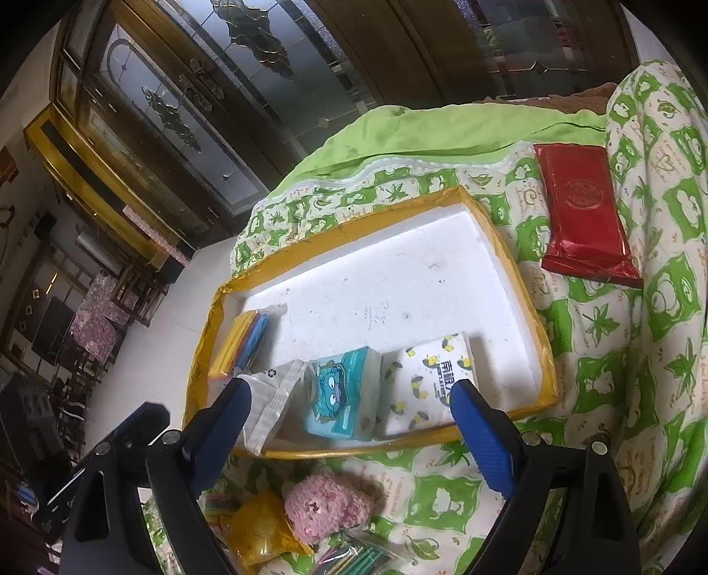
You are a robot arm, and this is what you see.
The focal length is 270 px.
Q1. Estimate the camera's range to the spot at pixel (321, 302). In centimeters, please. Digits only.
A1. 26.1

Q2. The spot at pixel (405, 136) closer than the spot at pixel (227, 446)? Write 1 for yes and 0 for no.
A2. 0

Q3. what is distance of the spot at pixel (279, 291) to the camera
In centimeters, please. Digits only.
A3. 30.1

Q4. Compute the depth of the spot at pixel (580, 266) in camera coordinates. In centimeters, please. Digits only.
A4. 13.7

